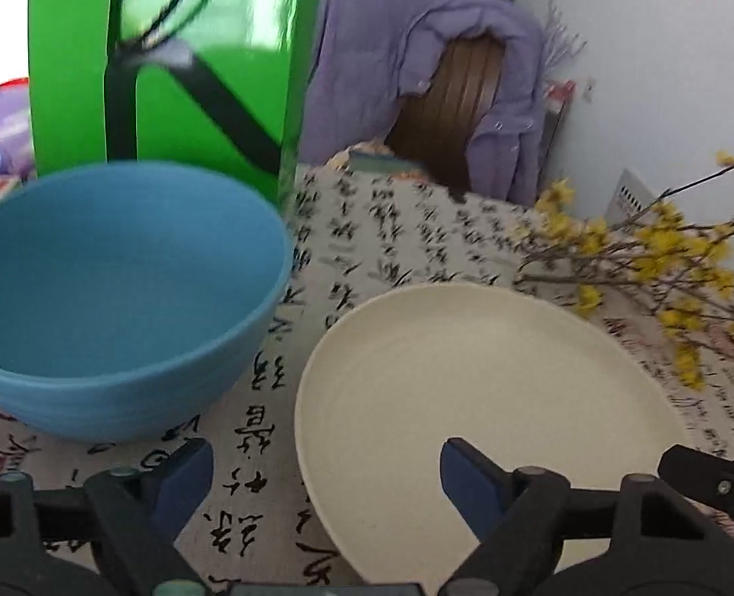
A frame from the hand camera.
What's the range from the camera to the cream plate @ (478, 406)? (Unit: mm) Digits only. 242
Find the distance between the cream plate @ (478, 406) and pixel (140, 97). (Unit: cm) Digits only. 25.7
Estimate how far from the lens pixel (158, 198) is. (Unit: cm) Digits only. 23.1
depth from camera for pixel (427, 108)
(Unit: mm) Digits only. 889
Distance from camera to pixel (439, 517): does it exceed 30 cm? no
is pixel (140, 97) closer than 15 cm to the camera no
